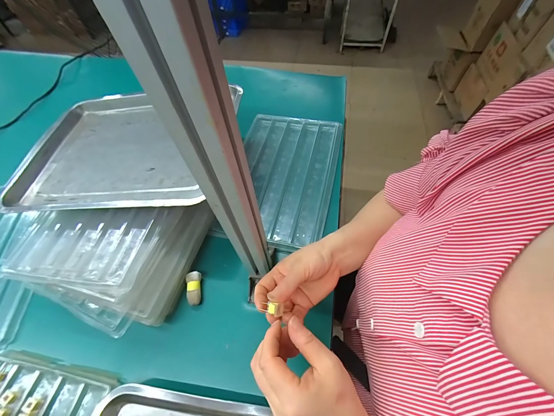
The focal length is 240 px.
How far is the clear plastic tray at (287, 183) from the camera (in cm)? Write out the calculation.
Edge pixels: (289, 116), (289, 252)
True span ≈ 28.3 cm
Span in the image = 252 - 116 = 136 px
Distance from the camera = focal length × true span / span in the image = 240 × 28.3 / 136 = 49.9 cm
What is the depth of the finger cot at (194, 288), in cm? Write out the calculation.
Edge pixels: (193, 270), (193, 305)
True span ≈ 5.6 cm
Span in the image = 305 - 270 = 35 px
Distance from the camera = focal length × true span / span in the image = 240 × 5.6 / 35 = 38.4 cm
